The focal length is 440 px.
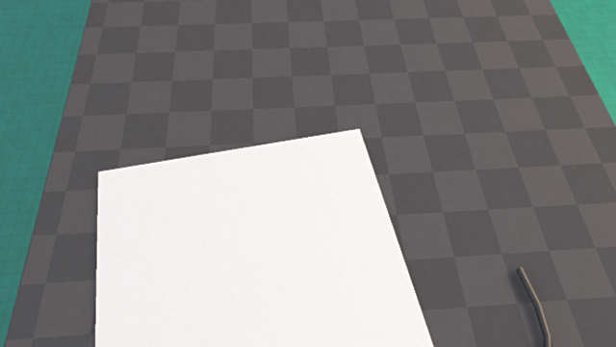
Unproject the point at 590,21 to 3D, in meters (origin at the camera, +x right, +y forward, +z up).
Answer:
(1.065, 1.662, 0.572)

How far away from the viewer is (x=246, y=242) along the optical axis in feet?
1.12

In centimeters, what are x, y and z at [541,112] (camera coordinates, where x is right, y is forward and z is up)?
(22.2, 42.0, 5.8)

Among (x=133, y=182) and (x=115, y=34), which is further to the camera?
(x=115, y=34)

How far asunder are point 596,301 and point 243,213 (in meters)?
0.28

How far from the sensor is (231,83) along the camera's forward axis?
16.77 inches

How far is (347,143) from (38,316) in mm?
272

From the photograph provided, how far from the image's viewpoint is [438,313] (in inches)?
12.67

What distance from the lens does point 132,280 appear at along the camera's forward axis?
1.065 ft

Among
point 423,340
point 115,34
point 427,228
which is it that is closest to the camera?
point 423,340

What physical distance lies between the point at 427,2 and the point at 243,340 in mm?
403

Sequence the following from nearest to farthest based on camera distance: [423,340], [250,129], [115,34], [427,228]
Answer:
[423,340], [427,228], [250,129], [115,34]

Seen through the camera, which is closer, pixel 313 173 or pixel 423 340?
pixel 423 340

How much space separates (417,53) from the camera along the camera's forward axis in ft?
1.49

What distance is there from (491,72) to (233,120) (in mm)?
261

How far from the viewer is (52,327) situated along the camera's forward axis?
0.31 meters

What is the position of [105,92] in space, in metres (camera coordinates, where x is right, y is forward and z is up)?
(-0.191, 0.416, 0.077)

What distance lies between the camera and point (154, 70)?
0.43 m

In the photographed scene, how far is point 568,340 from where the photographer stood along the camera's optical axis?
31.5 centimetres

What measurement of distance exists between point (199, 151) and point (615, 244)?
1.152 ft

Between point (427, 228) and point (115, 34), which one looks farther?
point (115, 34)

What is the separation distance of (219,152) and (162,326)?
0.484 feet

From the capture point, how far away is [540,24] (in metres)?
0.48
